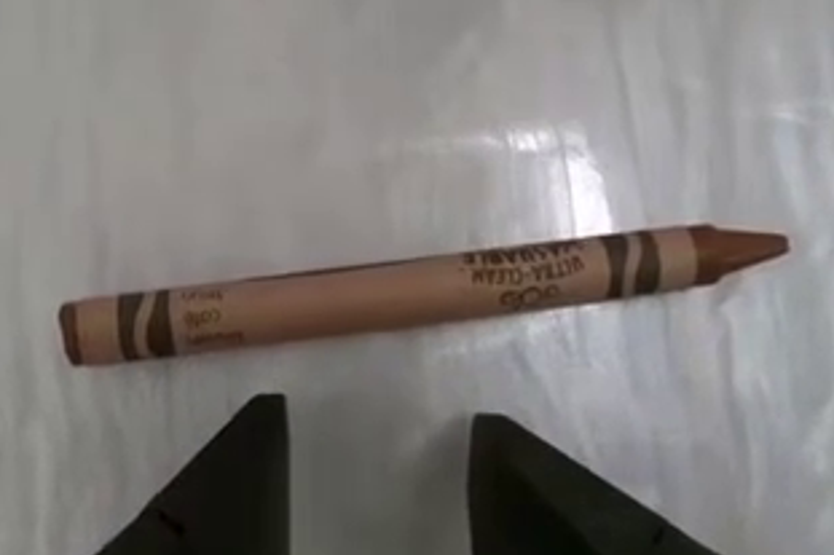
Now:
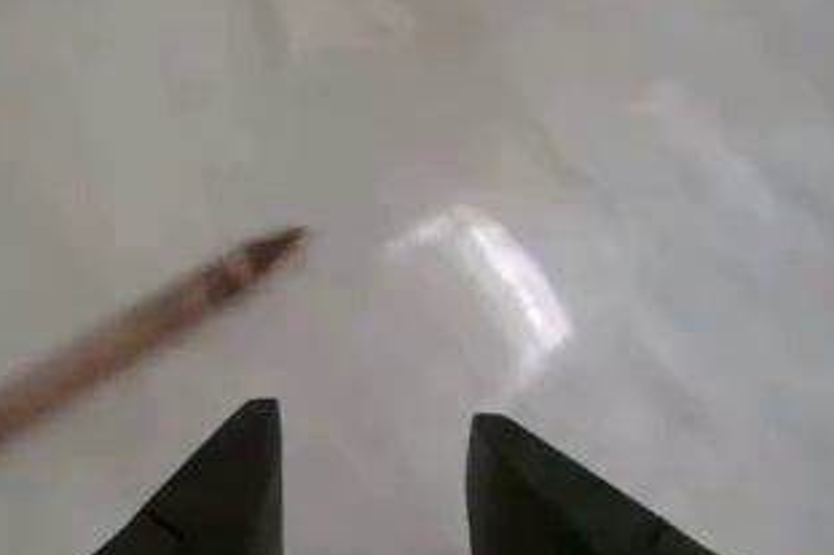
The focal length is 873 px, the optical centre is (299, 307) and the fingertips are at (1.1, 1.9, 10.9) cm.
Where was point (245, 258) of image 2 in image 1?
[691, 245]
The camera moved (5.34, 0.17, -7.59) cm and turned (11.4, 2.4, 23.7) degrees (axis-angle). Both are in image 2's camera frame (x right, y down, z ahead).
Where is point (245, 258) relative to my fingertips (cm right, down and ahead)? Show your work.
Same point in image 1: (691, 245)
Lens distortion: small
With the camera's turn undone = (691, 245) rotated by (-11.4, -2.4, -23.7) degrees = (623, 273)
Disparity in x = 623 − 245 = 378 px
Pixels from centre = 623 − 299 = 324 px
Depth = (focal length × move right − pixels from centre × move ahead) / disparity = (873 × 5.34 − 324 × (-7.59)) / 378 = (4661.82 − (-2459.16)) / 378 = 7120.98 / 378 = 18.8 cm
Right of the camera = (x − centre x) × depth / focal length = (245 − 299) × 18.8 / 873 = -1.2 cm
Down from the camera = (y − centre y) × depth / focal length = (258 − 307) × 18.8 / 873 = -1.1 cm
From the fingertips = (right, down, depth) − fingertips = (-1.2, -1.1, 18.8) − (1.1, 1.9, 10.9) = (-2.3, -3.0, 7.9) cm
Is that point where the fingertips would close? no
